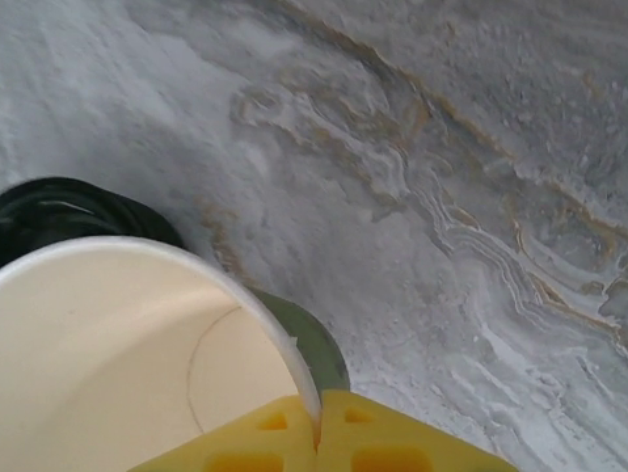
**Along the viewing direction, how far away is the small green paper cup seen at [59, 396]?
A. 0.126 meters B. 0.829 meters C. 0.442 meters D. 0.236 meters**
A.

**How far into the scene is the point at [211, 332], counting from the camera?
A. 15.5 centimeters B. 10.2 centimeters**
A.

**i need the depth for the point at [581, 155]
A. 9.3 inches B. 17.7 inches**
A.

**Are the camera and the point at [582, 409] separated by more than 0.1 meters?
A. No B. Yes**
B.

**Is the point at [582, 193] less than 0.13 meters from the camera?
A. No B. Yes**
A.

